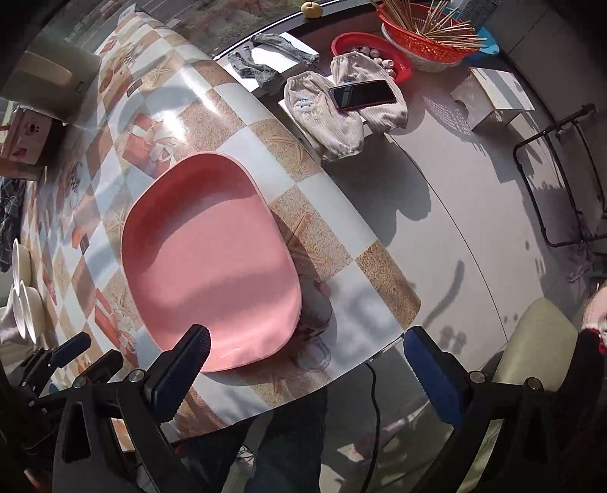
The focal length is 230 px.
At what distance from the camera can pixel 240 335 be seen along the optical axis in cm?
16.4

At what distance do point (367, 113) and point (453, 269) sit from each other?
0.543m

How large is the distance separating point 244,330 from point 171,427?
0.195m

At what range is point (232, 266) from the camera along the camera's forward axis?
16.2 centimetres

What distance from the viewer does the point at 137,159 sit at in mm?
171

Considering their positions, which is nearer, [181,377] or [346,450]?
[181,377]

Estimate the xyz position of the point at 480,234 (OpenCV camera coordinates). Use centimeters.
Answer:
(59.7, -8.2, 63.5)

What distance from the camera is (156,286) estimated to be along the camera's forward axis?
0.166 metres

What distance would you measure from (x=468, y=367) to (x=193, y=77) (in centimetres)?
107.9

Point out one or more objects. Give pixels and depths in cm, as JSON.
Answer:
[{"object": "phone", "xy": [362, 94], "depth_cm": 45.3}]

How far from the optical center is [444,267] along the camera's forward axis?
66.0 centimetres

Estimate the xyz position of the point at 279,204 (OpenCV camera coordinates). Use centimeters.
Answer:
(-1.8, -3.7, 15.5)

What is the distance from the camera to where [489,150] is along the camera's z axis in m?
0.599

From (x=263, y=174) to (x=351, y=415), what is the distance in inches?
35.36

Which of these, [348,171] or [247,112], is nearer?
[247,112]

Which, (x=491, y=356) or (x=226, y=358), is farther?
(x=491, y=356)

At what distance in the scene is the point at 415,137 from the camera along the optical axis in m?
0.633

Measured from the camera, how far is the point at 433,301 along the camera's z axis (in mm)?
674
